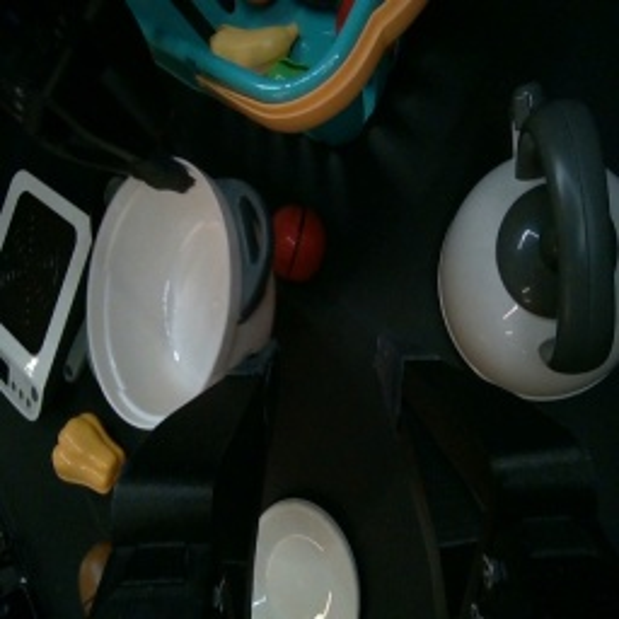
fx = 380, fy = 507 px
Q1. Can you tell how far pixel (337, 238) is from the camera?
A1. around 32.1cm

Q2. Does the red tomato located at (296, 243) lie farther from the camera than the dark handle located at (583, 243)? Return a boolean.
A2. true

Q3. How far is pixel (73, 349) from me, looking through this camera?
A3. around 37.1cm

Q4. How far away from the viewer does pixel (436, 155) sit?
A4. around 29.9cm

